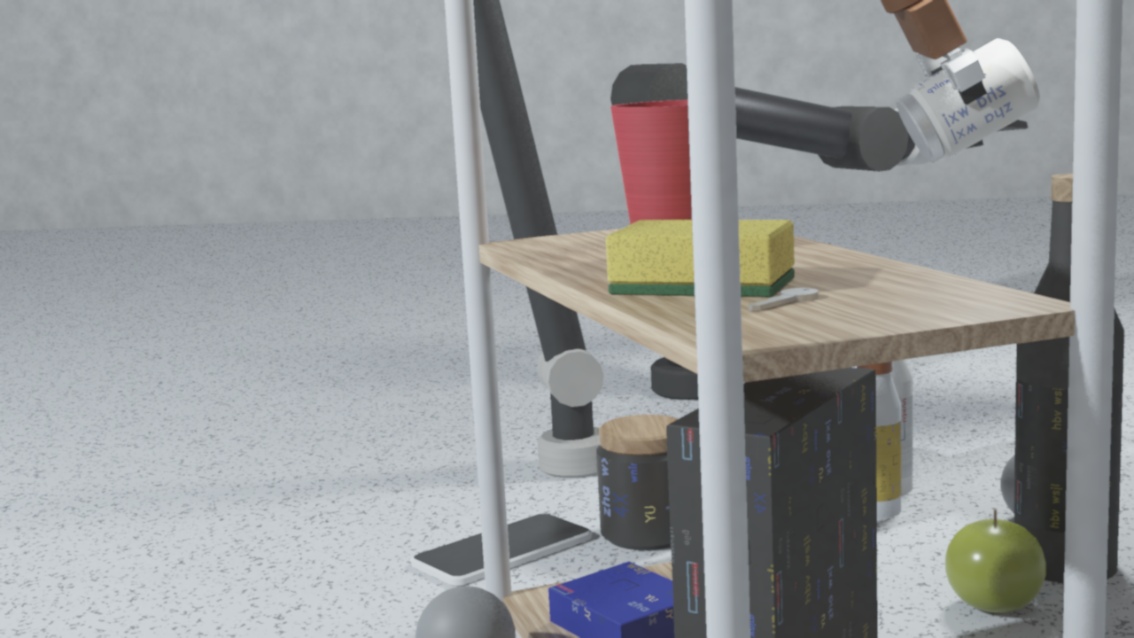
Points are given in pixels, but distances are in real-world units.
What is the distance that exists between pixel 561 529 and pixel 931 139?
1.779ft

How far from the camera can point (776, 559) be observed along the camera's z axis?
2.319 ft

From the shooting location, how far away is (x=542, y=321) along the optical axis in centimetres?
129.9

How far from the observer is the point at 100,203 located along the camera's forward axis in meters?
3.595

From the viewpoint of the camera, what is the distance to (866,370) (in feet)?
2.664

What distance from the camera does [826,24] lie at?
318.9 centimetres

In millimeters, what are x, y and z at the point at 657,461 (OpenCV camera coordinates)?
(74, 116, 1100)

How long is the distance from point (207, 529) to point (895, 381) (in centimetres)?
63.4

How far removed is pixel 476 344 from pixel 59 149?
294.6 centimetres

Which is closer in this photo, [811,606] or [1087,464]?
[1087,464]

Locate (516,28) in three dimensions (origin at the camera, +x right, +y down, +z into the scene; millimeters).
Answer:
(-123, -712, 3314)

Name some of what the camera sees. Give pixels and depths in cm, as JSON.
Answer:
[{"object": "jar", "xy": [634, 482], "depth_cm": 110.3}, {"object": "phone", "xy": [523, 546], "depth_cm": 112.2}]

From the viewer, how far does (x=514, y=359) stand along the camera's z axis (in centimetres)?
183.0

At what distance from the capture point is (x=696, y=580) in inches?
28.79

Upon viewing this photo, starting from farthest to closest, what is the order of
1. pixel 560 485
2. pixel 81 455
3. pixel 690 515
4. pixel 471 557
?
pixel 81 455
pixel 560 485
pixel 471 557
pixel 690 515

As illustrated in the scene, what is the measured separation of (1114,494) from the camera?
100.3 cm

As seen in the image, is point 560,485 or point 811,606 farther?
point 560,485

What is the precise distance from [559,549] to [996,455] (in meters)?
0.468
